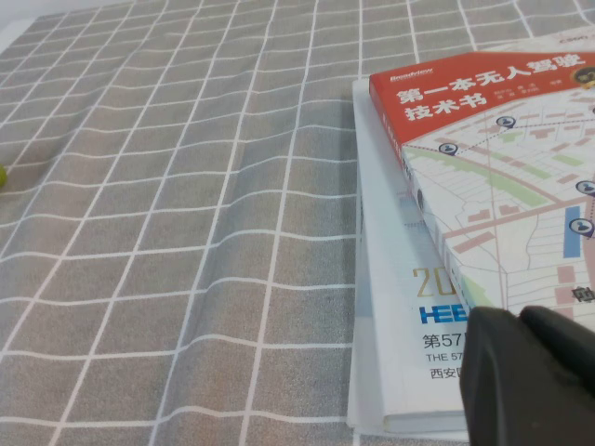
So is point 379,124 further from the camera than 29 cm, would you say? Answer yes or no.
Yes.

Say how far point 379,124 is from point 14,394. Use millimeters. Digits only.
276

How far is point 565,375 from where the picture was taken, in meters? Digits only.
0.084

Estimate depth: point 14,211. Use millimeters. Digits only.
422

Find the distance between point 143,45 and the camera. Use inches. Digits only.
24.9

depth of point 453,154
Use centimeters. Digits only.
32.3

